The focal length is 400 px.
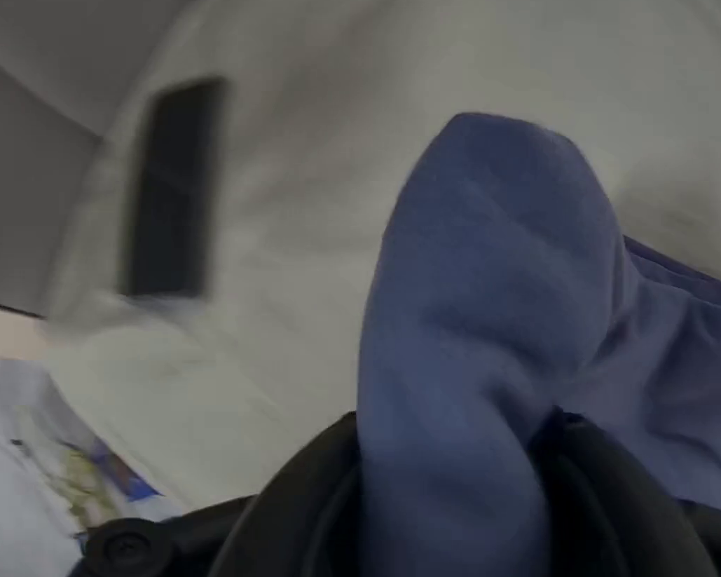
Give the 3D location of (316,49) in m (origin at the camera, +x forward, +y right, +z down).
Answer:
(0.245, -0.039, -0.162)

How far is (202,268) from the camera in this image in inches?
9.58

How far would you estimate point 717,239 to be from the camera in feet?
0.50

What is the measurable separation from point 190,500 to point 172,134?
9.76 inches

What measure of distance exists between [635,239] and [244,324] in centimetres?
22.1

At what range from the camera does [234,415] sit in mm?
224

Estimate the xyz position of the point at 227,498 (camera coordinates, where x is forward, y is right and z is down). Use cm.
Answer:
(21.8, -8.6, 12.7)

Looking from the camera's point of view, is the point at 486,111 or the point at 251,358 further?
the point at 251,358

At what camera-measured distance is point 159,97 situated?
0.28m

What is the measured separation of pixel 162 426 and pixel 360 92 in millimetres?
248

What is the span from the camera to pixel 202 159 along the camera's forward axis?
0.836ft

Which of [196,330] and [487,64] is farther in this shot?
[196,330]

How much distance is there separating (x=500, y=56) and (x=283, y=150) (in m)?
0.15

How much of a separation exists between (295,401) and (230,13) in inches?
12.03

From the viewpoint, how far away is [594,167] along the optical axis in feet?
0.59

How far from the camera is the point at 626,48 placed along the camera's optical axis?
18.0 centimetres

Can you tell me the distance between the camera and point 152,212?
0.26 meters

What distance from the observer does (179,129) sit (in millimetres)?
266

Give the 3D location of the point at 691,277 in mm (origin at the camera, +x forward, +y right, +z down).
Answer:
(151, 162, 0)

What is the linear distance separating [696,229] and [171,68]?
0.40 meters
